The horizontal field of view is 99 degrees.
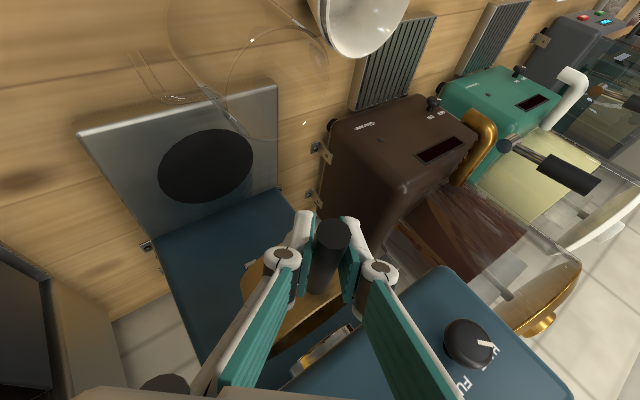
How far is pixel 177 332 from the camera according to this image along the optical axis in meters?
0.535

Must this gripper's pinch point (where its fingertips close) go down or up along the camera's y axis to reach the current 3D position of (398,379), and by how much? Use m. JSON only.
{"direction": "down", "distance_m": 0.033}

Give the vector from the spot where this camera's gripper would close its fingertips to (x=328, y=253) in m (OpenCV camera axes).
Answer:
(0.001, 0.000, -0.036)

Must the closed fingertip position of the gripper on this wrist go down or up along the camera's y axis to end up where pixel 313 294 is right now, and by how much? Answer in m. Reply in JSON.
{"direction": "down", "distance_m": 0.039}

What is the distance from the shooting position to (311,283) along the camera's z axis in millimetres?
176

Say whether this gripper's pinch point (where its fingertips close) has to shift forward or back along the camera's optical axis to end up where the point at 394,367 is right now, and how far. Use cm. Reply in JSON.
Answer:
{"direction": "back", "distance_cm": 7.7}

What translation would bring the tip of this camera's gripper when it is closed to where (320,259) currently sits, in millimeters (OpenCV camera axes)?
(-3, 5, -27)

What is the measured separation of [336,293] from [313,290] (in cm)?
1.9

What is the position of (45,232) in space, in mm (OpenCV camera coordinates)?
(-329, 39, 330)

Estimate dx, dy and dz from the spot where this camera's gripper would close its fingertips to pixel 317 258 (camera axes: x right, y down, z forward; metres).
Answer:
(-0.005, 0.005, -0.025)

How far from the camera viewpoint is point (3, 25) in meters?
0.202

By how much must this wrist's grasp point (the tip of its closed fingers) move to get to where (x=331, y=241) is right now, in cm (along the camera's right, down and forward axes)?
(0.2, -0.6, -3.8)

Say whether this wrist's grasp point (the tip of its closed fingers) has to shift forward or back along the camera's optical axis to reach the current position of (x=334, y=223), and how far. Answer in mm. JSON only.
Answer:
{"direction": "back", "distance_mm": 32}

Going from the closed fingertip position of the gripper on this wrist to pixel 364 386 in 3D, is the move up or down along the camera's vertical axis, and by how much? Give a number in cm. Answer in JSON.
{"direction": "down", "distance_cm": 8.7}

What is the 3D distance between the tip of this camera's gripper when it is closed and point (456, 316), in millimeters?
117

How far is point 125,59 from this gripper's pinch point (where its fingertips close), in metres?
0.259

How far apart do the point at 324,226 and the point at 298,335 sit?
0.602ft

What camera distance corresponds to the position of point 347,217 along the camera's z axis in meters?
0.178

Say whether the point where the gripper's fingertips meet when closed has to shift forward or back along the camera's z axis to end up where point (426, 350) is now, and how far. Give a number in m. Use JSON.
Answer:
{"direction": "back", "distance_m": 0.086}
